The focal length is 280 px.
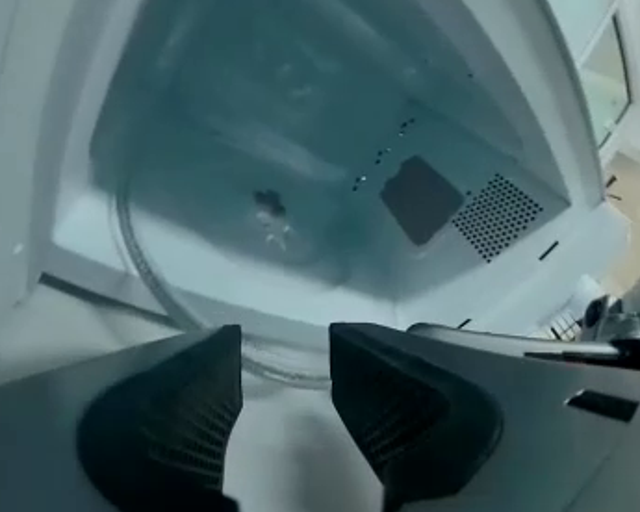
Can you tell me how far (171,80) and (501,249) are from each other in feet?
1.19

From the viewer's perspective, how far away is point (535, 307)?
0.23 metres

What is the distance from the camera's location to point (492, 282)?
0.23 metres

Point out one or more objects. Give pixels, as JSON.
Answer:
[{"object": "clear glass turntable plate", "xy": [247, 217]}]

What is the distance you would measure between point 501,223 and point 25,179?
305 millimetres

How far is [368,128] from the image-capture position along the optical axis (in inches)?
13.92

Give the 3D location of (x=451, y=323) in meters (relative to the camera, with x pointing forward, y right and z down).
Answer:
(0.250, 0.118, 0.064)

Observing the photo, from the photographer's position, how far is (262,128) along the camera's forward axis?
317mm

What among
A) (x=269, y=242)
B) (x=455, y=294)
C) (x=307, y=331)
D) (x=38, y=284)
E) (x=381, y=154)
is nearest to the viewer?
(x=38, y=284)

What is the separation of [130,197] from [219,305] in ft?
0.28

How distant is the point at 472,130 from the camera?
26.4 centimetres

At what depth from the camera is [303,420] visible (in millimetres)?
189

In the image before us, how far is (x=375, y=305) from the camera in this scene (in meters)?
0.26

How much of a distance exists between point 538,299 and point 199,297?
27.4 centimetres

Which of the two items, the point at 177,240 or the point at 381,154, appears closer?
the point at 177,240

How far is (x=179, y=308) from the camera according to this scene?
141mm

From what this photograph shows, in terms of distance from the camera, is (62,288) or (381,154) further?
(381,154)

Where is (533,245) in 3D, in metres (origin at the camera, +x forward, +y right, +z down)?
(0.203, 0.171, -0.001)
